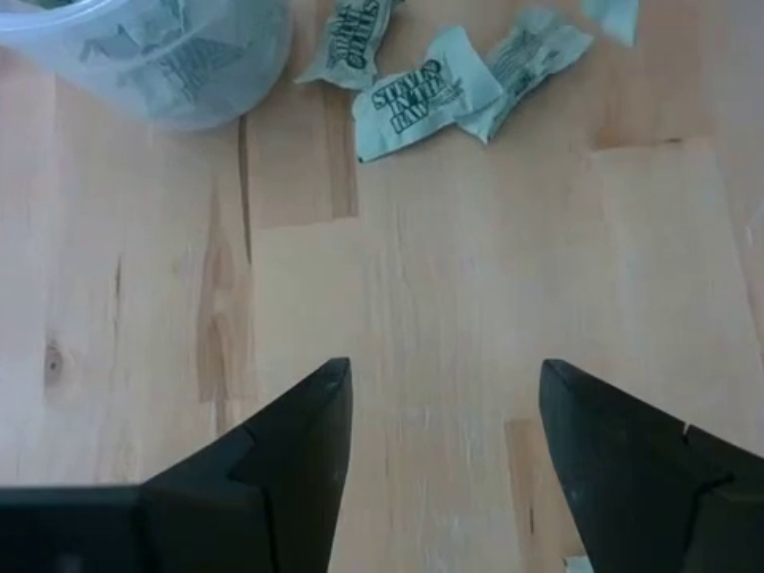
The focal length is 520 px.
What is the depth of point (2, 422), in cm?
20.0
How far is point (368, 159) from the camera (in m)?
0.20
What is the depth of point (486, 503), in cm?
17.3
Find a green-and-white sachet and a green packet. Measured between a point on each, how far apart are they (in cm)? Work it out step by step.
Green-and-white sachet: pixel (341, 66), depth ≈ 19.9 cm
Green packet: pixel (416, 102), depth ≈ 19.2 cm
Offset across the image ≈ 3.4 cm
Depth offset = 19.9 - 19.2 = 0.7 cm
Total distance = sqrt(offset across the image^2 + depth offset^2) = sqrt(3.4^2 + 0.7^2) = 3.5 cm
